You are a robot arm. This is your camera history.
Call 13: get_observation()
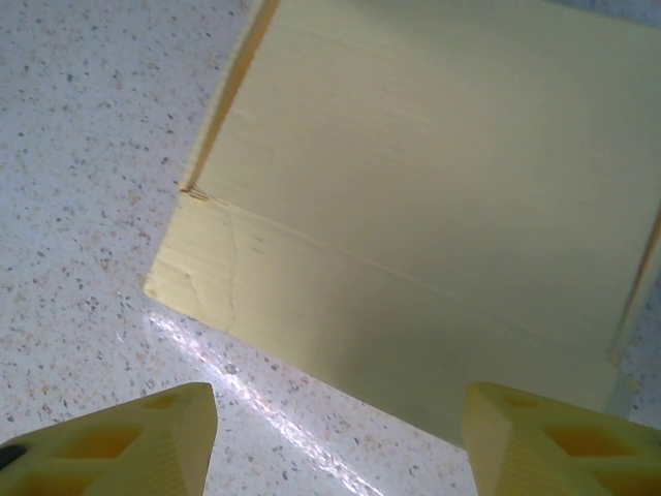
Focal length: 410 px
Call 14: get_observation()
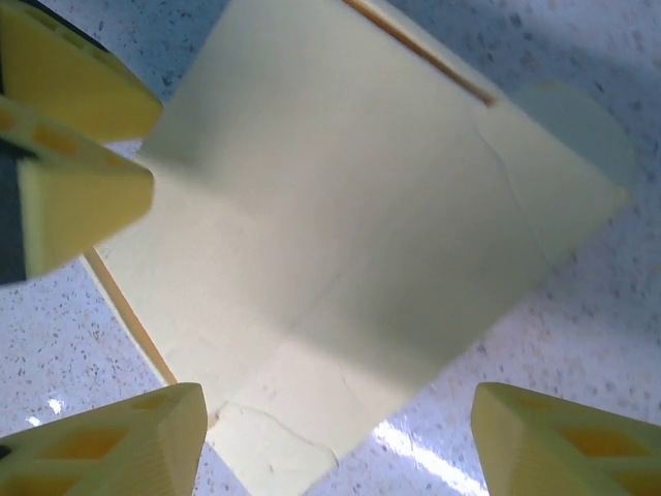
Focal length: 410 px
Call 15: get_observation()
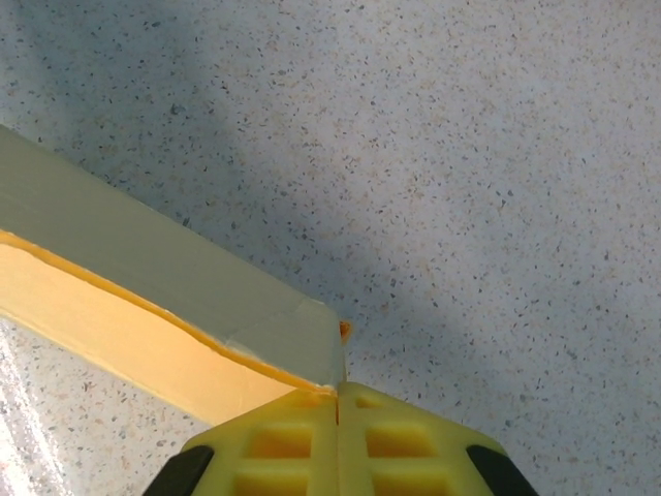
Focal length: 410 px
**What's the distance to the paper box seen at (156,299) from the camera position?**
8.3cm.

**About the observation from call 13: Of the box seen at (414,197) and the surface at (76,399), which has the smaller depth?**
The box seen at (414,197).

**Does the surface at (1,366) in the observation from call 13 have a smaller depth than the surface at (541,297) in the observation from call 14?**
Nope.

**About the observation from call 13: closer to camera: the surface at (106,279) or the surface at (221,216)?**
The surface at (221,216).

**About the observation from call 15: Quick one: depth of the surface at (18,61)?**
23.5cm.

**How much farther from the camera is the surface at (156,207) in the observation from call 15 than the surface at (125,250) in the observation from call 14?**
6.4cm.

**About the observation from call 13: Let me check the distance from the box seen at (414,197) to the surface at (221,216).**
6.5cm.

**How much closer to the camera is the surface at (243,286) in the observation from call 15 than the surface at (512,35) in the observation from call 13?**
2.7cm.

